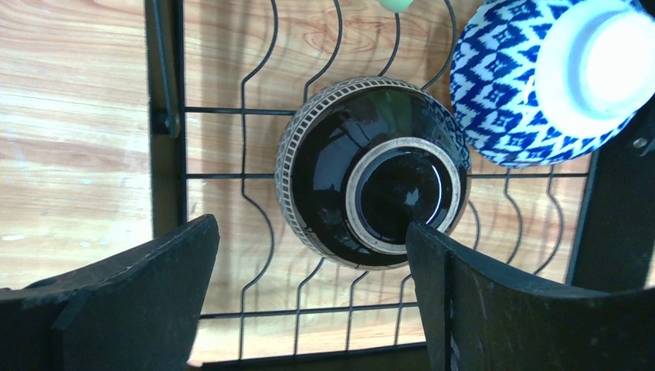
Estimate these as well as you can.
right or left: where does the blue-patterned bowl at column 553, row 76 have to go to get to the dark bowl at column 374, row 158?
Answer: left
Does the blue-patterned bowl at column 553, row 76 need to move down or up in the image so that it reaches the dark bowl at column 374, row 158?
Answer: down
